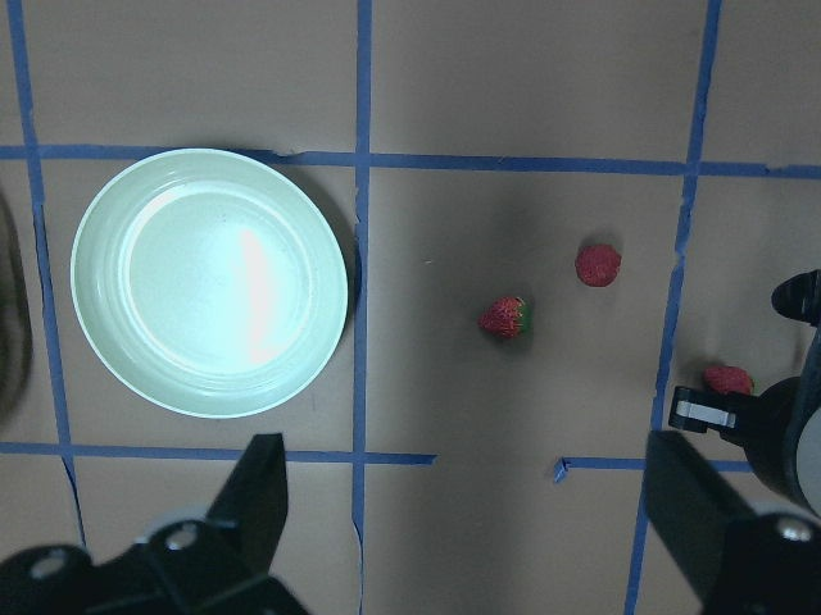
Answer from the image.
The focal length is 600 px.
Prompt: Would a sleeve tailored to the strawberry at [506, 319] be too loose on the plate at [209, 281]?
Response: No

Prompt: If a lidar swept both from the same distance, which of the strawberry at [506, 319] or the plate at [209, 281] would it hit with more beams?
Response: The plate

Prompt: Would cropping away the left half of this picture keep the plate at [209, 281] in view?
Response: No

